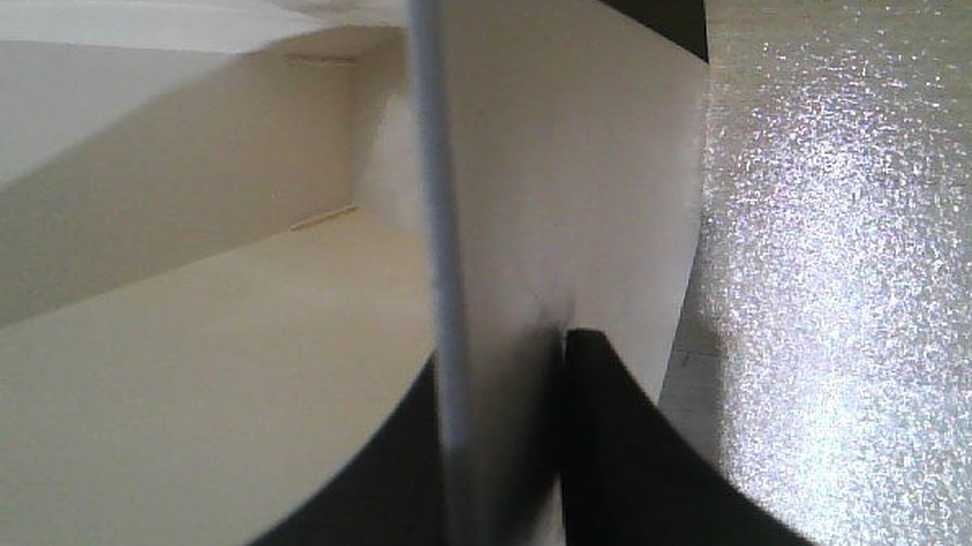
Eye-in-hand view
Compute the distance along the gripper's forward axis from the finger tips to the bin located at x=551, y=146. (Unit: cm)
0.8 cm in the pointing direction.
